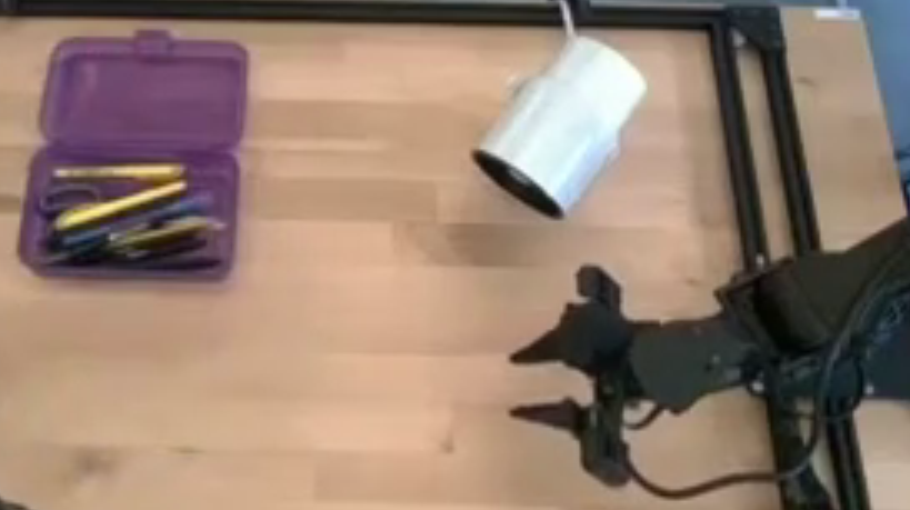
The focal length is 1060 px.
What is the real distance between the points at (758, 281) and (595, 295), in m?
0.14
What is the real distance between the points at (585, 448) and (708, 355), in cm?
13.8
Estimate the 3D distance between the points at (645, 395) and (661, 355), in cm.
10.2
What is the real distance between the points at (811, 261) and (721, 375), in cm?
11.9
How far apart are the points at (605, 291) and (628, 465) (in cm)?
14.5
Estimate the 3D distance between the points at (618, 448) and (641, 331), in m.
0.09
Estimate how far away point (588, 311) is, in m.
0.83
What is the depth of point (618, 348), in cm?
83.2
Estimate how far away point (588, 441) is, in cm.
83.5
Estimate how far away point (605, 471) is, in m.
0.83
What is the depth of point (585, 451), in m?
0.83
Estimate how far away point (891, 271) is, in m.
0.76
